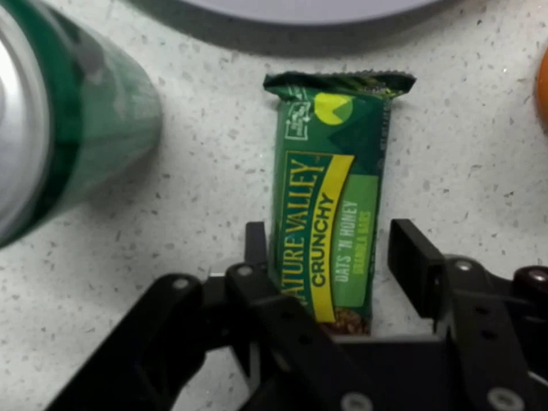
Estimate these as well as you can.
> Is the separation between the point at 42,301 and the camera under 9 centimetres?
no
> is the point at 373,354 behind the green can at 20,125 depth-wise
yes
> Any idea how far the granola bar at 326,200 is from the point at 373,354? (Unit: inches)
about 2.9 inches
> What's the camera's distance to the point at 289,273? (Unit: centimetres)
about 16.1 centimetres
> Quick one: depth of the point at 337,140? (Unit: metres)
about 0.154 metres
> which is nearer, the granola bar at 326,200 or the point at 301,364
the point at 301,364
